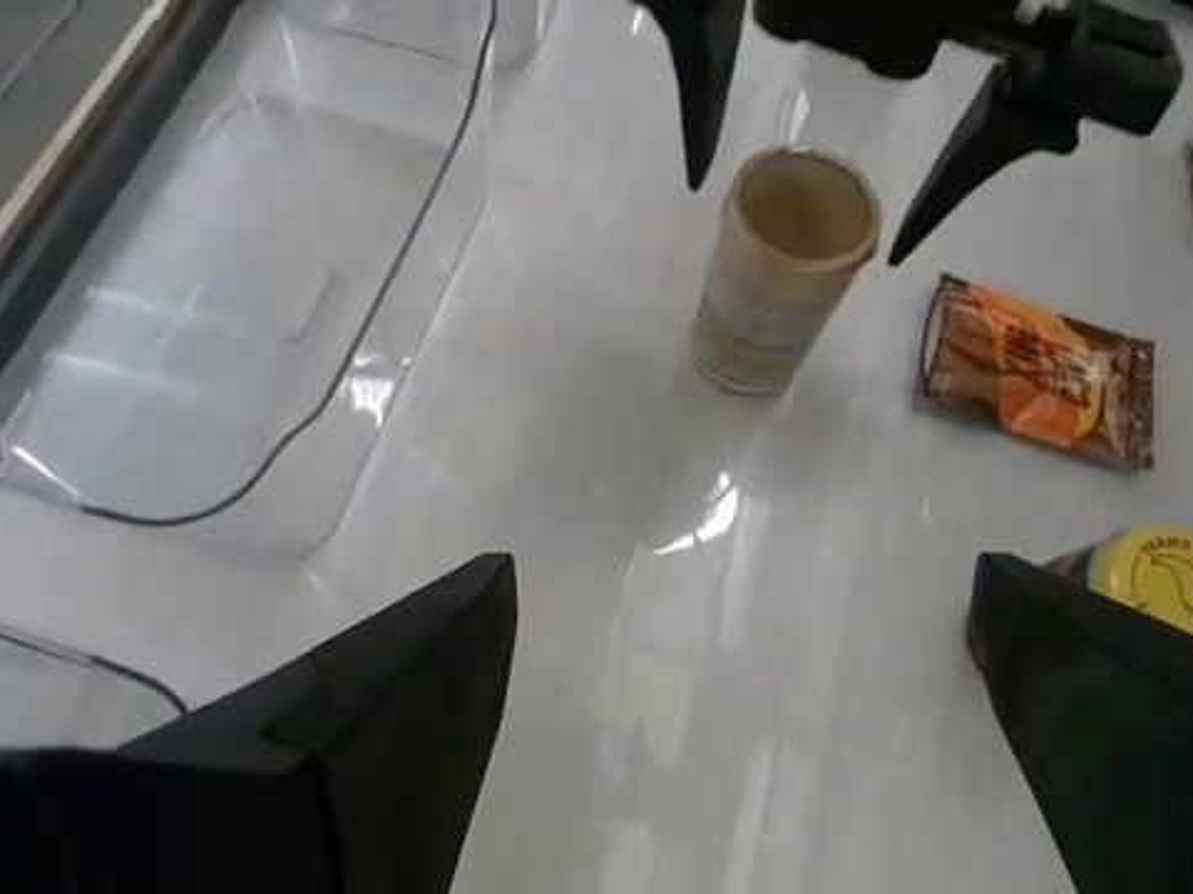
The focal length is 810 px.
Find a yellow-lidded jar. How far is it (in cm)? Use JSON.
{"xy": [1151, 567], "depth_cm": 26.8}
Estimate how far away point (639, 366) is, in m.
0.39
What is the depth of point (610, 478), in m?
0.37
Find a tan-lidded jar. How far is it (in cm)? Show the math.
Pixel: (799, 232)
Opposite edges: (715, 255), (845, 287)
Apparent size = sqrt((845 - 715)**2 + (287 - 255)**2) = 134 px
Actual size ~ 5.2 cm
Depth = focal length * actual size / apparent size = 810 * 5.2 / 134 = 31.4 cm
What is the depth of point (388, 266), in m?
0.40
